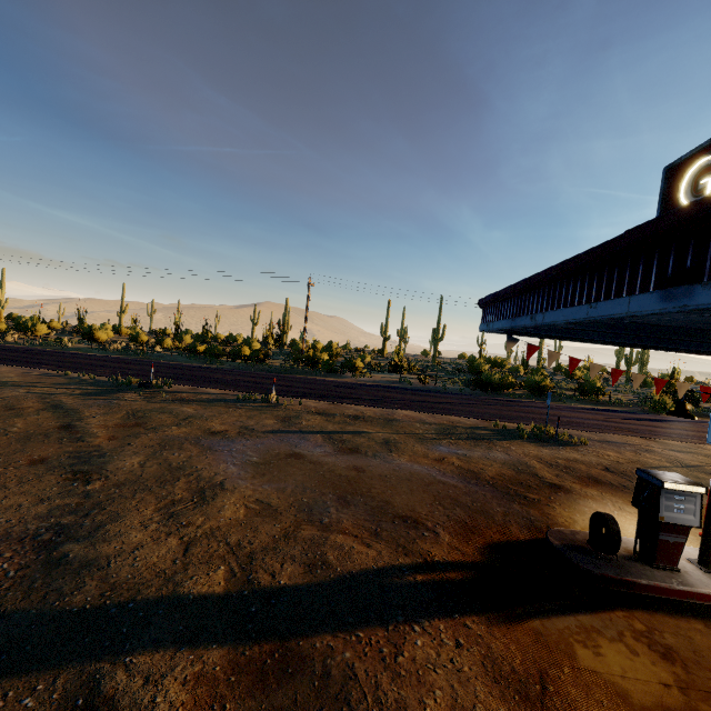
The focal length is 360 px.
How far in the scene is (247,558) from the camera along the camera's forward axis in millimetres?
5465

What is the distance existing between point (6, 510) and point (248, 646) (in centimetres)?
532

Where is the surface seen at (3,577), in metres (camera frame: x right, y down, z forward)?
(-4.56, 2.87, 4.61)

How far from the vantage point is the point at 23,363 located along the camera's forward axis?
20312mm

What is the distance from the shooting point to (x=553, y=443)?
1388 cm

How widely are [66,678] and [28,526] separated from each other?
11.3 feet

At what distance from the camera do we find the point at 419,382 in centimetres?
2911

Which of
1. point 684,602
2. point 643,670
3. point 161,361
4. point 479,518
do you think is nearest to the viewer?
point 643,670

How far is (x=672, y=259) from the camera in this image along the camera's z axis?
2893mm

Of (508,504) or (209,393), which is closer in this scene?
(508,504)

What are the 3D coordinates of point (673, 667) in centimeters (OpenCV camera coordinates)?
(385, 377, 430)

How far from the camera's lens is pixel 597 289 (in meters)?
3.92

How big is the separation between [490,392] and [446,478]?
19.9 meters

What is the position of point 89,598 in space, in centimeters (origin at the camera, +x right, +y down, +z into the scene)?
(-329, 301, 440)

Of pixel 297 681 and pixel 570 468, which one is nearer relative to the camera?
pixel 297 681

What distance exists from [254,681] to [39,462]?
7.83m

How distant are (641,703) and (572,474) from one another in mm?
7688

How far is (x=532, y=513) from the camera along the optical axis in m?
8.04

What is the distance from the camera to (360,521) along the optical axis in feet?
22.7

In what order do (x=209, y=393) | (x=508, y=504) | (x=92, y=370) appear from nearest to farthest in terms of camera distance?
(x=508, y=504) → (x=209, y=393) → (x=92, y=370)

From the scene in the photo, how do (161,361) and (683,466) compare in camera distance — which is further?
(161,361)

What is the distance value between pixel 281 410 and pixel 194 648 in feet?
37.0

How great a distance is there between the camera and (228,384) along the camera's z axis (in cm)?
1964
